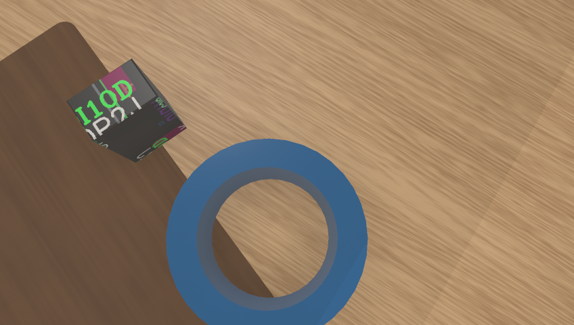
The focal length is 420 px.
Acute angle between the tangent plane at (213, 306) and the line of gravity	90°
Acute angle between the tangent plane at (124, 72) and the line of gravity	90°
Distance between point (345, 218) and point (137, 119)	125 millimeters
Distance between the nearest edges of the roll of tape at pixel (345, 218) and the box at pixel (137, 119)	38 millimeters
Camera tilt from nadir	10°
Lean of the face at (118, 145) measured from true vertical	0°
